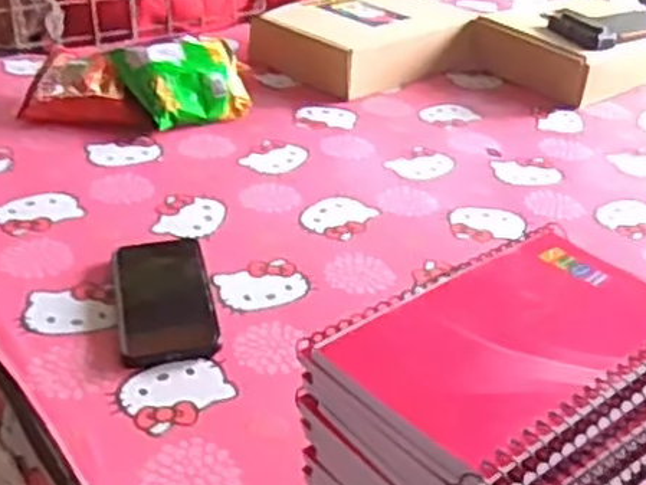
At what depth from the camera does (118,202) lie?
37.71 inches

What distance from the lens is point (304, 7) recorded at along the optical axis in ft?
4.150

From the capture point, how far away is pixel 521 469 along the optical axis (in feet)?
0.901

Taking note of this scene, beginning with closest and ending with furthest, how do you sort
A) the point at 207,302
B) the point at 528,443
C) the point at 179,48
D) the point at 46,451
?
the point at 528,443 < the point at 46,451 < the point at 207,302 < the point at 179,48

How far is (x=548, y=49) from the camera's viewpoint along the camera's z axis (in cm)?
119.4

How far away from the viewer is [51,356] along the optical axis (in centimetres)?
74.1

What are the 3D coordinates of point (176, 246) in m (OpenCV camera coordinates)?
(-0.132, 0.003, 0.861)

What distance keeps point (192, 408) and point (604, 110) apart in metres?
0.762

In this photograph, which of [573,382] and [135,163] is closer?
[573,382]

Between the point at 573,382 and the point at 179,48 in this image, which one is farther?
the point at 179,48

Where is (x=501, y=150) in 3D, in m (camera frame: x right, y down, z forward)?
(0.219, -0.113, 1.082)

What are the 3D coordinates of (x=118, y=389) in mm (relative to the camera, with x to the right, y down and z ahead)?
(-148, 108, 704)

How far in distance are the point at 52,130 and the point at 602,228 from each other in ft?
2.113

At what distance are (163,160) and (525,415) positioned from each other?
2.660 feet

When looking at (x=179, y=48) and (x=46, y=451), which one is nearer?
(x=46, y=451)

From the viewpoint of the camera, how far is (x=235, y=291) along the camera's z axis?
809 mm

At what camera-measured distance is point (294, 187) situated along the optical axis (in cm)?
98.8

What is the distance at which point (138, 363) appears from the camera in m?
0.726

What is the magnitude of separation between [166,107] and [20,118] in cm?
17.5

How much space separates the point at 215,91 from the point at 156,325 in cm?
43.6

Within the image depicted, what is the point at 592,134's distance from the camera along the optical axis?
1119 mm

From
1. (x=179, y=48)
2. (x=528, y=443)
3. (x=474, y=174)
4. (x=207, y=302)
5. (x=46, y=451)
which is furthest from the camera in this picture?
(x=179, y=48)

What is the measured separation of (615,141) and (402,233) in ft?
1.236
